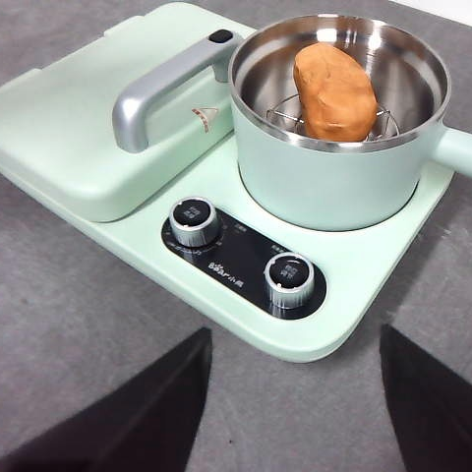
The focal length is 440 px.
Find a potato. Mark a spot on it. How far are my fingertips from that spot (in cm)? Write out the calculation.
Where the fingertips would meet: pixel (297, 340), depth ~ 12.3 cm
Potato: pixel (333, 90), depth ~ 31.4 cm
Ahead = object depth - fingertip depth = 31.4 - 12.3 = 19.1 cm
Right of the fingertips ~ 2.7 cm
Down from the fingertips ~ -13.1 cm
Total distance = sqrt(ahead**2 + right**2 + down**2) = sqrt(19.1**2 + 2.7**2 + (-13.1)**2) = 23.3 cm
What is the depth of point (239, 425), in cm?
30.5
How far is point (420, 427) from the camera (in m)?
0.092
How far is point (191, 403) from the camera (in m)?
0.104
